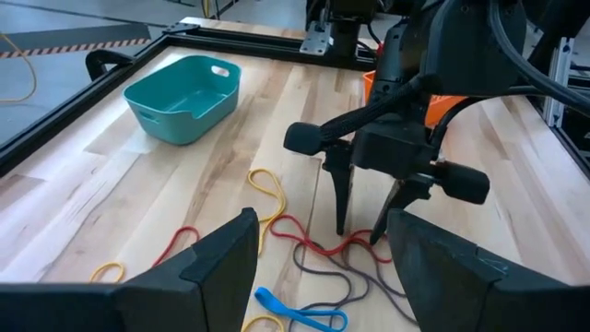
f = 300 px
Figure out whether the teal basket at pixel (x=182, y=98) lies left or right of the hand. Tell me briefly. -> Pretty sure it's left.
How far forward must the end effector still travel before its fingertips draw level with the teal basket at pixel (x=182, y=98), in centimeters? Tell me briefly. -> The teal basket at pixel (x=182, y=98) is 38.9 centimetres ahead.
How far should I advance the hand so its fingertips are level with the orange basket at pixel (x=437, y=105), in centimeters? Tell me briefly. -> About 34.0 centimetres.
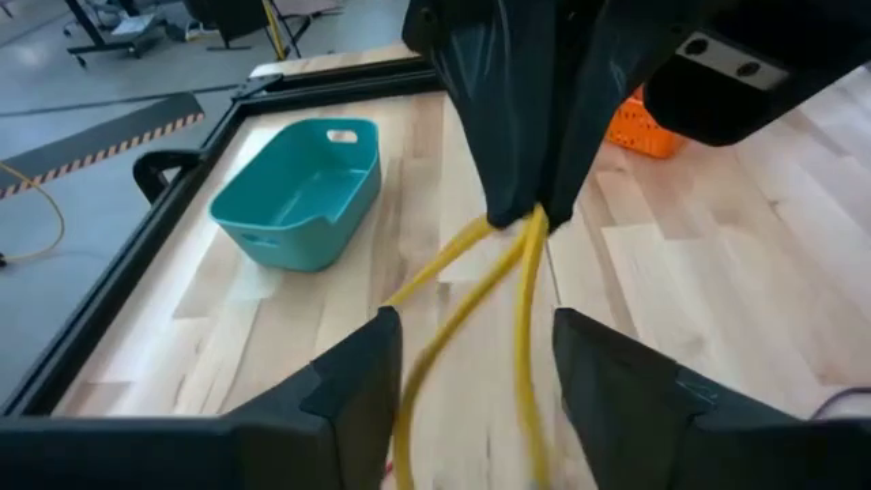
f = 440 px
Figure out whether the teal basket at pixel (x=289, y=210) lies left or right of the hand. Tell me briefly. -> Pretty sure it's left.
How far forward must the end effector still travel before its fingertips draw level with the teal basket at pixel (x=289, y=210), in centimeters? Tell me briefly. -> The teal basket at pixel (x=289, y=210) is 32.2 centimetres ahead.
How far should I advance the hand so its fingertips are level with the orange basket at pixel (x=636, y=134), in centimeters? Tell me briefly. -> About 31.8 centimetres.
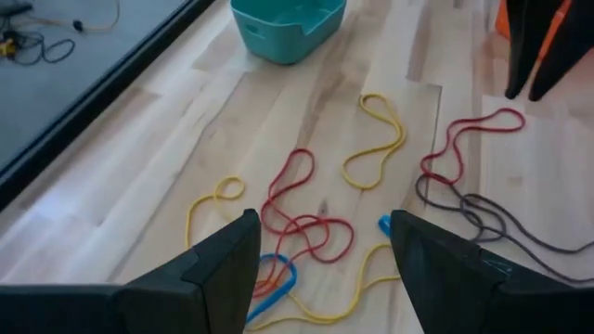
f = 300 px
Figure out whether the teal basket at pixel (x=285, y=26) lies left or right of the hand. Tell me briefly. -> Pretty sure it's left.
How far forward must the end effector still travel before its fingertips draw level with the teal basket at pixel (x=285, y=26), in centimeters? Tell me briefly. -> The teal basket at pixel (x=285, y=26) is 26.4 centimetres ahead.
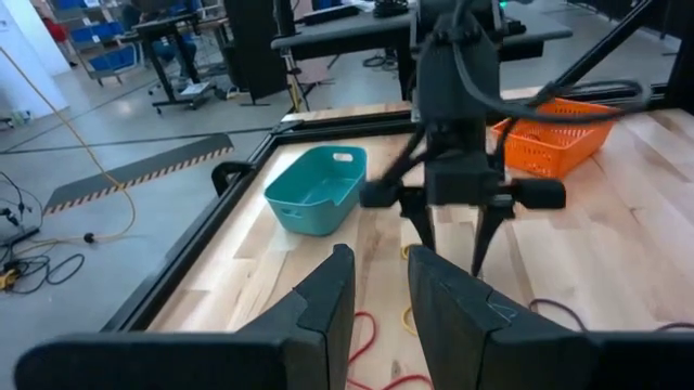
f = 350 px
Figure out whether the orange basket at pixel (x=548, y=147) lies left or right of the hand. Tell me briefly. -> Pretty sure it's right.
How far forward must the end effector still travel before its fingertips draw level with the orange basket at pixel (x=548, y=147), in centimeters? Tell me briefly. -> The orange basket at pixel (x=548, y=147) is 35.2 centimetres ahead.
